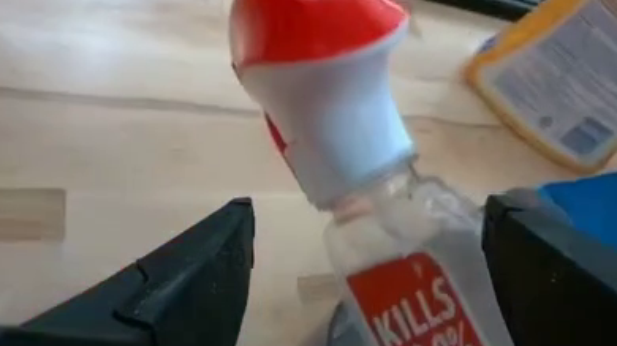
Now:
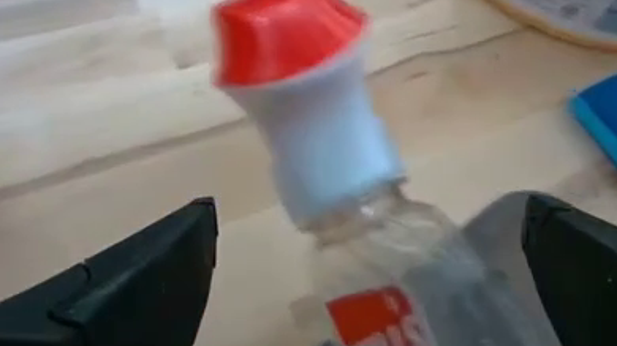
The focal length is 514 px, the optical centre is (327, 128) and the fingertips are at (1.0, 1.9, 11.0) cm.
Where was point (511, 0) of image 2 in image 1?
[501, 101]
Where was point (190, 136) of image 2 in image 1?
[228, 110]
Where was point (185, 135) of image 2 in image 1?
[225, 107]
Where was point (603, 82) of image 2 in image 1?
[558, 185]
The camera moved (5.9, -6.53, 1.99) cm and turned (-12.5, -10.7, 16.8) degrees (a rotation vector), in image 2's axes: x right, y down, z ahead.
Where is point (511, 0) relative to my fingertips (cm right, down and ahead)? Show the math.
In image 1: (501, 101)
Lens distortion: small
Corrected for the turn = (501, 101) rotated by (12.5, 10.7, -16.8) degrees = (592, -93)
Disparity in y = -93 - 0 = -93 px
Pixels from centre = -93 - 128 = -221 px
Depth = (focal length × move down - pixels from centre × move ahead) / disparity = (514 × (-6.53) - (-221) × 1.99) / (-93) = (-3356.42 - (-439.79)) / (-93) = -2916.63 / (-93) = 31.4 cm
Right of the camera = (x - centre x) × depth / focal length = (511 - 327) × 31.4 / 514 = 11.2 cm
Down from the camera = (y - centre y) × depth / focal length = (0 - 128) × 31.4 / 514 = -7.8 cm
From the fingertips = (right, down, depth) - fingertips = (11.2, -7.8, 31.4) - (1.0, 1.9, 11.0) = (10.2, -9.7, 20.4) cm
Between the fingers? no
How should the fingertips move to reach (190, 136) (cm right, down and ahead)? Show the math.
In image 1: (228, 110)
Lens distortion: small
Corrected for the turn = (228, 110) rotated by (12.5, 10.7, -16.8) degrees = (305, 14)
Disparity in y = 14 - 136 = -122 px
Pixels from centre = 14 - 128 = -114 px
Depth = (focal length × move down - pixels from centre × move ahead) / disparity = (514 × (-6.53) - (-114) × 1.99) / (-122) = (-3356.42 - (-226.86)) / (-122) = -3129.56 / (-122) = 25.7 cm
Right of the camera = (x - centre x) × depth / focal length = (190 - 327) × 25.7 / 514 = -6.9 cm
Down from the camera = (y - centre y) × depth / focal length = (136 - 128) × 25.7 / 514 = 0.4 cm
From the fingertips = (right, down, depth) - fingertips = (-6.9, 0.4, 25.7) - (1.0, 1.9, 11.0) = (-7.9, -1.5, 14.7) cm
Between the fingers? no
